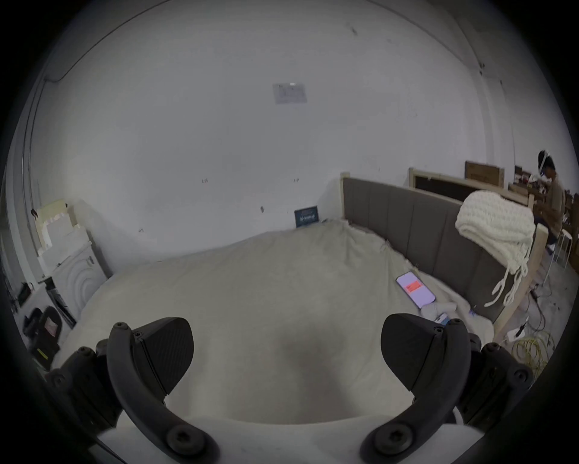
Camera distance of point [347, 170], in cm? Roughly 121.0 cm from the viewpoint.
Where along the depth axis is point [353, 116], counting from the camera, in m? Approximately 1.059 m.
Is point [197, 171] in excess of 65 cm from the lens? yes
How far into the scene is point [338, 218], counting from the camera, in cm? Estimated at 123.4 cm.
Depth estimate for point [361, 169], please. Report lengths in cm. I'd say 122.8 cm.
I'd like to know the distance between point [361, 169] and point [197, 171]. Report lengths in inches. That's roughly 47.6 in.
